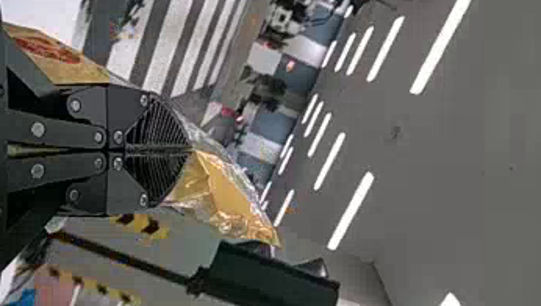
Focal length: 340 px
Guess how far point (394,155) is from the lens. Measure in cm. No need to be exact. 391 cm.
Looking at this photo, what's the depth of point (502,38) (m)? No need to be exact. 2.75 m.
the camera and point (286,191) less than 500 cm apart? No.
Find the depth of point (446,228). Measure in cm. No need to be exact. 249 cm.
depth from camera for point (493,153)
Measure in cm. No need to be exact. 232 cm.
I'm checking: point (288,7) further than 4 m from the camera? Yes.
